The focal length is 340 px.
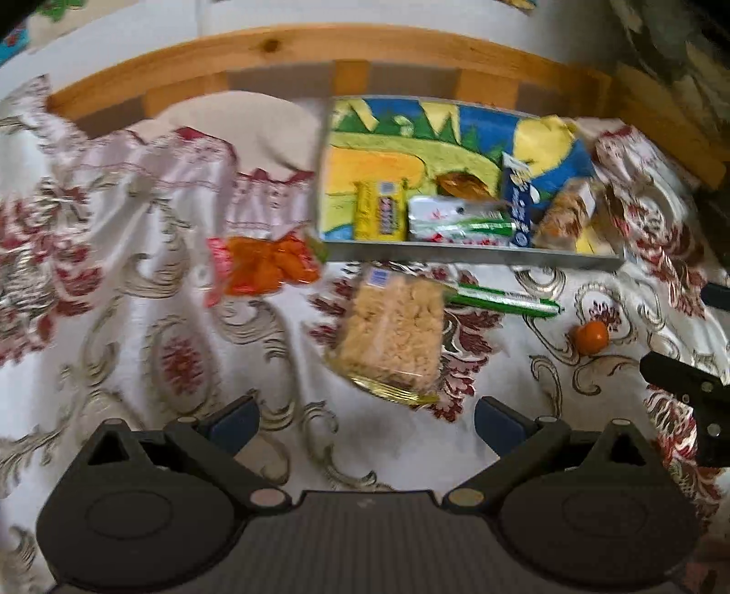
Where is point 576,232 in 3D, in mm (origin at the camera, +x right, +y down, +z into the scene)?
(223, -89, 301)

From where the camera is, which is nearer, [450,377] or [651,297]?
[450,377]

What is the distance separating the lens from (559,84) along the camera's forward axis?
0.423m

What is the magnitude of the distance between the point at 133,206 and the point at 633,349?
19.13 inches

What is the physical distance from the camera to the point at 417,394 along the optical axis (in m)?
0.230

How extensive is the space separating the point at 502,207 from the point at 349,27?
30.6 cm

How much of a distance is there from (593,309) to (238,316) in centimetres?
34.0

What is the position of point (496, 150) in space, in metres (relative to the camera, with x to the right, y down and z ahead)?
(0.175, -0.226, 0.395)

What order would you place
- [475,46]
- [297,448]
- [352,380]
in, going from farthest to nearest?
[475,46]
[352,380]
[297,448]

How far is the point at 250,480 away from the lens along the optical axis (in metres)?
0.066

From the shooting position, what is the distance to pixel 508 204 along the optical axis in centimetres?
30.2

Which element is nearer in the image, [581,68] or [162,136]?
[162,136]

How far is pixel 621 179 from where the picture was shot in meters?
0.351

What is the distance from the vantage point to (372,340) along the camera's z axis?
23.8cm

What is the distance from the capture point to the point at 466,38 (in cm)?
34.9

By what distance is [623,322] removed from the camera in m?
0.263

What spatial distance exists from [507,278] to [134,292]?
0.325 m

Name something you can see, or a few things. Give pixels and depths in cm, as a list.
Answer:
- orange snack bag [265,265]: 27.7 cm
- small orange ball [591,336]: 24.8 cm
- wooden rail [319,46]: 32.7 cm
- shallow tray [456,252]: 30.1 cm
